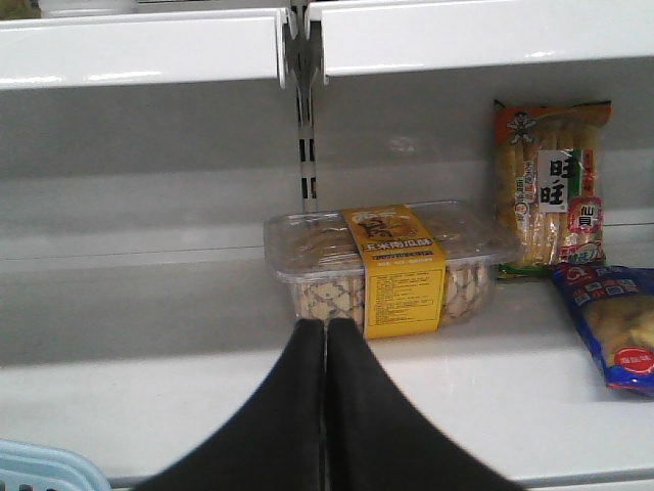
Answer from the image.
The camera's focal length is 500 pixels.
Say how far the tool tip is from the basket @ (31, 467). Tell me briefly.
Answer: The Euclidean distance from the gripper fingertips to the basket @ (31, 467) is 30.8 cm.
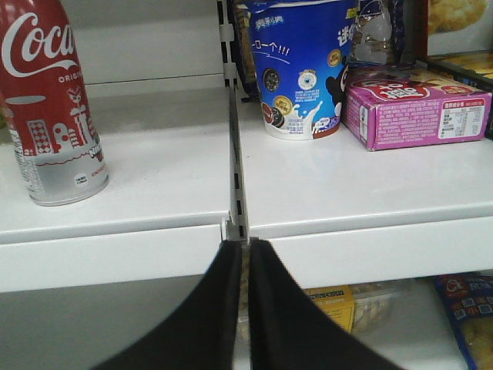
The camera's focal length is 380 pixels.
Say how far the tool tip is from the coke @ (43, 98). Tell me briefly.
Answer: The Euclidean distance from the gripper fingertips to the coke @ (43, 98) is 17.0 cm.
